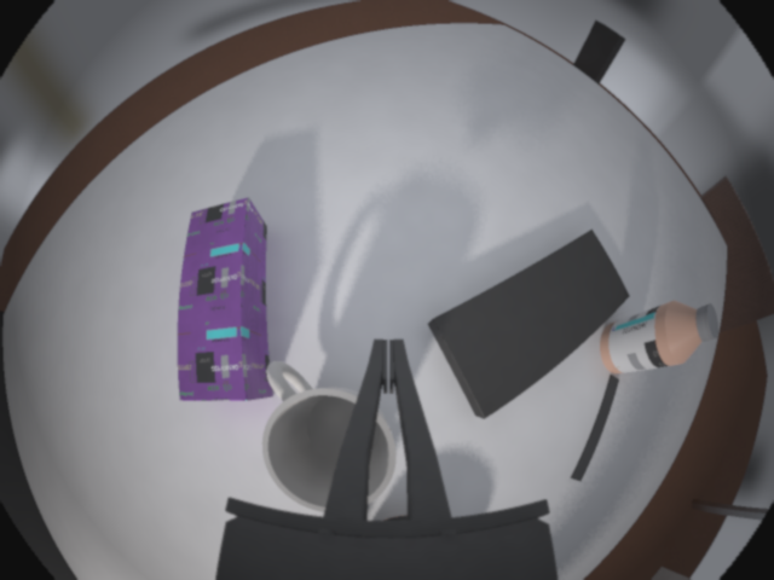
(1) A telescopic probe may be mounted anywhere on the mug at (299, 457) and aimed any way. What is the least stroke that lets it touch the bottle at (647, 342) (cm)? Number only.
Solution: 23.6
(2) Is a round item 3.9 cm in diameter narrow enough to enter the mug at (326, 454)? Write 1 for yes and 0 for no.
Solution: 1
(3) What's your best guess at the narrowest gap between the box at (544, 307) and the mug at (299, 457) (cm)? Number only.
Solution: 6.8
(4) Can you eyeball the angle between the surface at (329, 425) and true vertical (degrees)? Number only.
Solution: 90
